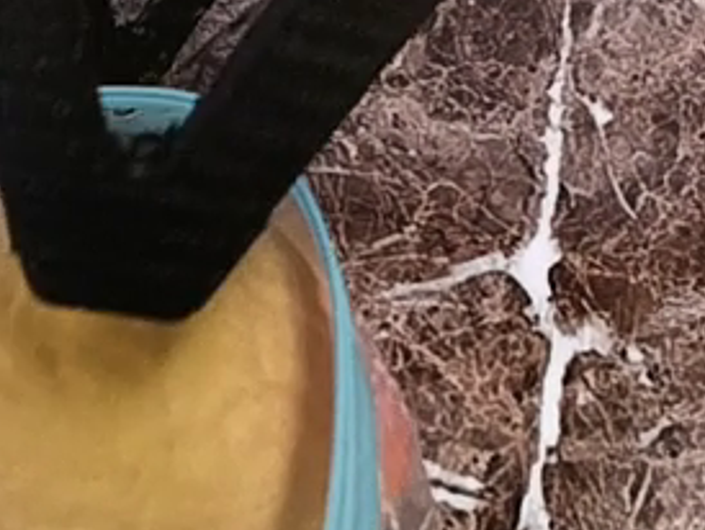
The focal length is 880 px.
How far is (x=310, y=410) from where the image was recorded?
0.328 feet

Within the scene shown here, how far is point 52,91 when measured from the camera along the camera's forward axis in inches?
2.52

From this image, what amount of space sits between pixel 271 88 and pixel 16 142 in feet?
0.067

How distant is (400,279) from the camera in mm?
253

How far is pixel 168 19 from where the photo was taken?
0.525 feet

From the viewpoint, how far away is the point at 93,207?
70 millimetres

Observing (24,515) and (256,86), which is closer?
(256,86)

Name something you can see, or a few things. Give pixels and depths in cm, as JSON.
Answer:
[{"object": "worktop", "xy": [649, 292], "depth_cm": 24.2}, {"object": "peach", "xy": [96, 433], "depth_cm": 9.0}]

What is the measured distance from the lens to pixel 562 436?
0.746ft

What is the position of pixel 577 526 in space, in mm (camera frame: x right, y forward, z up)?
(60, 216, -64)

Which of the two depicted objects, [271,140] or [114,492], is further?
[114,492]

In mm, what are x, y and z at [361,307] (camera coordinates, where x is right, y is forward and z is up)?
(2, 251, -12)

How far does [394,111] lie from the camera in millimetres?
279

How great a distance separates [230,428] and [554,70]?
0.216 m

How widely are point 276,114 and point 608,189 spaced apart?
207mm

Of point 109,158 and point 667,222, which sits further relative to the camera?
point 667,222

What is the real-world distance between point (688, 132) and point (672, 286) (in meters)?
0.053

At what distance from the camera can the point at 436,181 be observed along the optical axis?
26.6 centimetres
